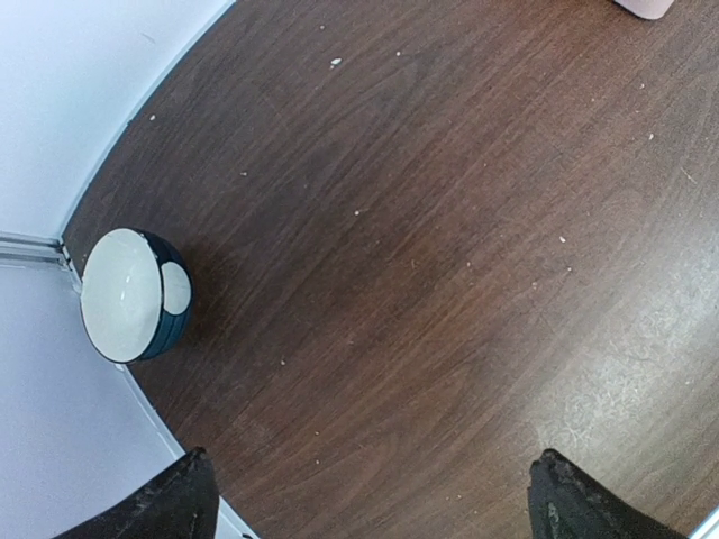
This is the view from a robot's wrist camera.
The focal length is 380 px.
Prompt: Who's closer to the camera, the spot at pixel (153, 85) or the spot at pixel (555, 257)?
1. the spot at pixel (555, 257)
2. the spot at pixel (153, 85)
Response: 1

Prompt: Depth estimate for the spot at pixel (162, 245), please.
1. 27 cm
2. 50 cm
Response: 1

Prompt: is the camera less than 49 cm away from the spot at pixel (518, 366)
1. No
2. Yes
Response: 2

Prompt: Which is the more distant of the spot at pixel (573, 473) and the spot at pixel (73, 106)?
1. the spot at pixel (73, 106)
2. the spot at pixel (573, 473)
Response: 1

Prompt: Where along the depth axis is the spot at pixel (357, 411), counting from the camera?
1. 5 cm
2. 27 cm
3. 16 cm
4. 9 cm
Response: 2

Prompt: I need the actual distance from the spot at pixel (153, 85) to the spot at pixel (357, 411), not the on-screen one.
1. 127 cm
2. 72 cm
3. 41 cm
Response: 3

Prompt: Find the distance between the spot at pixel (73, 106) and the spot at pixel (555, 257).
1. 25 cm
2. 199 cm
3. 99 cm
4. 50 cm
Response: 4

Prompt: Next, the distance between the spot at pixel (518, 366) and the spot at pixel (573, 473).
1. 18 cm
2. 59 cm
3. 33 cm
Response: 1

